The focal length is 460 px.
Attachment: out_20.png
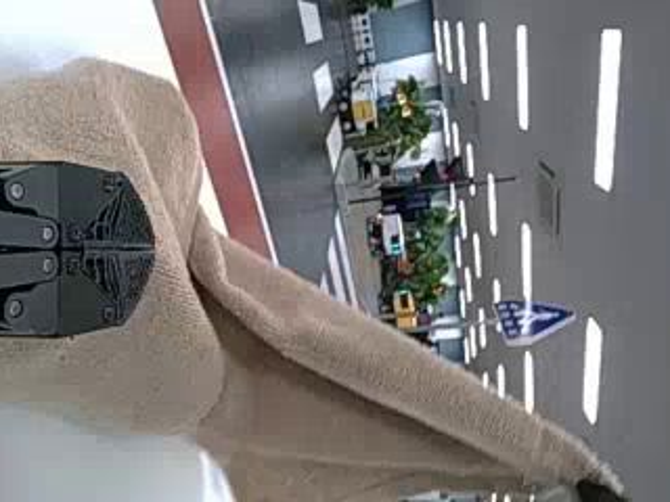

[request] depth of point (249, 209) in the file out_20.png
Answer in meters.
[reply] Point (249, 209) in the file out_20.png appears at a camera distance of 3.05m.
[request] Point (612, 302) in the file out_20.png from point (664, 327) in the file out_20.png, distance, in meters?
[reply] The Euclidean distance from point (612, 302) in the file out_20.png to point (664, 327) in the file out_20.png measures 0.84m.
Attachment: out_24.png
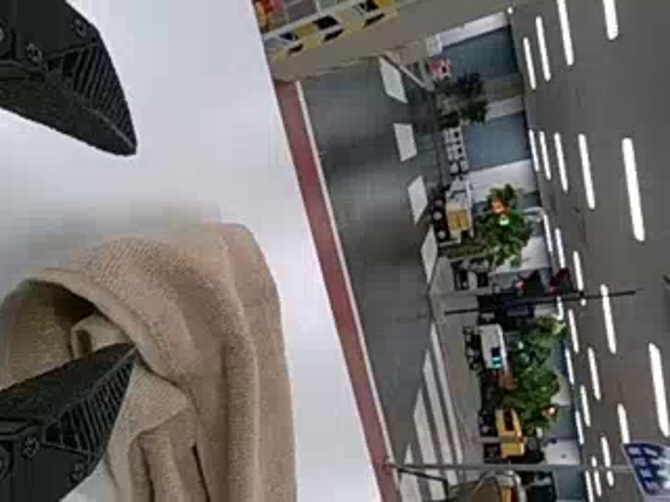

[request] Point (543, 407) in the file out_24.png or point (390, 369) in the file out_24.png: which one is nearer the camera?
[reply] From the camera's viewpoint, the closer of point (543, 407) in the file out_24.png and point (390, 369) in the file out_24.png is point (390, 369) in the file out_24.png.
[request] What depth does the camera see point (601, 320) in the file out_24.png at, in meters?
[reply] The distance between the lens and point (601, 320) in the file out_24.png is 8.51m.
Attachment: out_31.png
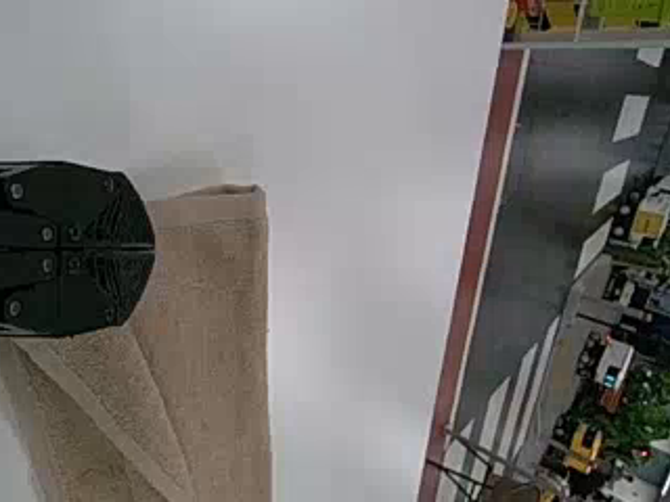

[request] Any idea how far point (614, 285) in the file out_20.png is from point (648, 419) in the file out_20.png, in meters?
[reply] The actual distance between point (614, 285) in the file out_20.png and point (648, 419) in the file out_20.png is close to 1.11m.
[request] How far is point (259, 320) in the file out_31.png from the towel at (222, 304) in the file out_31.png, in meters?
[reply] distance from point (259, 320) in the file out_31.png to the towel at (222, 304) in the file out_31.png is roughly 0.03m
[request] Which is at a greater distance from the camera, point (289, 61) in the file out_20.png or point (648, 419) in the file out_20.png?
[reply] When point (289, 61) in the file out_20.png and point (648, 419) in the file out_20.png are compared by camera distance, the farther is point (289, 61) in the file out_20.png.
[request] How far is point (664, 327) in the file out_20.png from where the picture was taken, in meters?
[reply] Seen from the camera, point (664, 327) in the file out_20.png lies at a depth of 3.39m.
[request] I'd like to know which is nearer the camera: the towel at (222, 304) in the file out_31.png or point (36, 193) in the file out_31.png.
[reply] In the depth comparison of the towel at (222, 304) in the file out_31.png and point (36, 193) in the file out_31.png, the closer one is point (36, 193) in the file out_31.png.
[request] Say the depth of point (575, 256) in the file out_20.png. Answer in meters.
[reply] The distance between the lens and point (575, 256) in the file out_20.png is 5.00m.
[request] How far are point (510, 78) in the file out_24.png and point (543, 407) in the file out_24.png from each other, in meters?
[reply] The 3D distance between point (510, 78) in the file out_24.png and point (543, 407) in the file out_24.png comes to 8.66m.
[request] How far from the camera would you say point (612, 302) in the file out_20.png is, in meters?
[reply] Seen from the camera, point (612, 302) in the file out_20.png lies at a depth of 4.22m.
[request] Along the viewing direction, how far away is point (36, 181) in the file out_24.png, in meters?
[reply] The distance from the camera to point (36, 181) in the file out_24.png is 0.21m.
